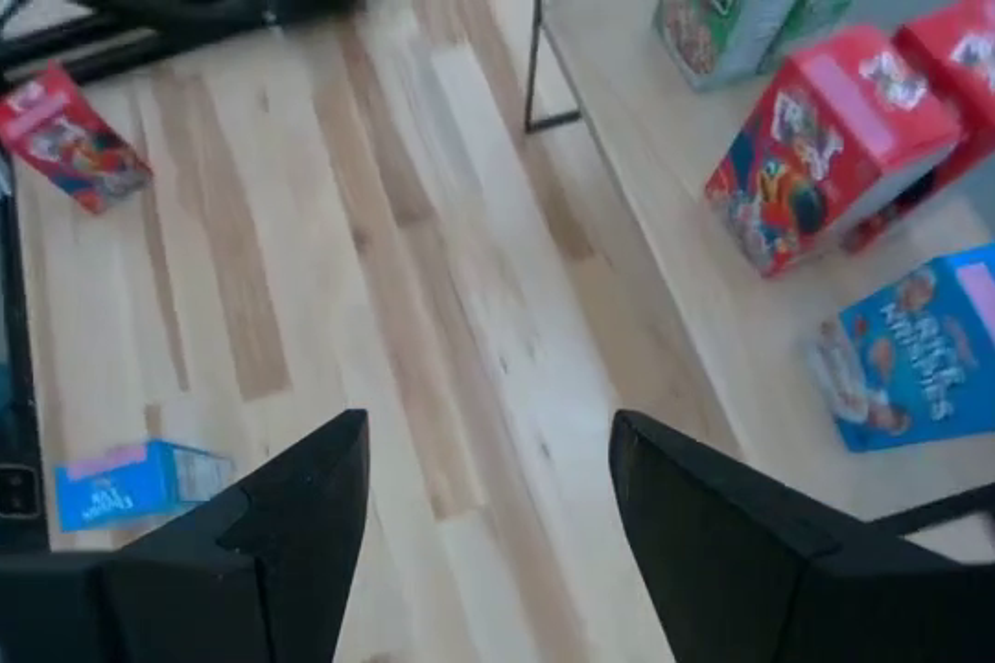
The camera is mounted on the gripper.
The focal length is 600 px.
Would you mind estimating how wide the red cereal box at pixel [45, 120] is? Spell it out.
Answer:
Seven centimetres.
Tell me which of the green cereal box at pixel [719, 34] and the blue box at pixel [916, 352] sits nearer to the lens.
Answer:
The blue box.
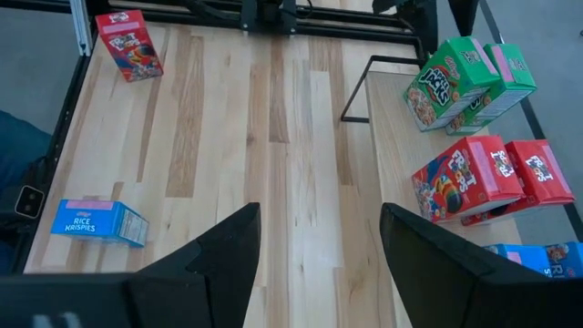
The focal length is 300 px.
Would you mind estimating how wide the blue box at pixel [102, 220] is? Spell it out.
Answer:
Five centimetres.
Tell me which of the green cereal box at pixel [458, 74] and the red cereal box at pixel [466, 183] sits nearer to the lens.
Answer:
The red cereal box.
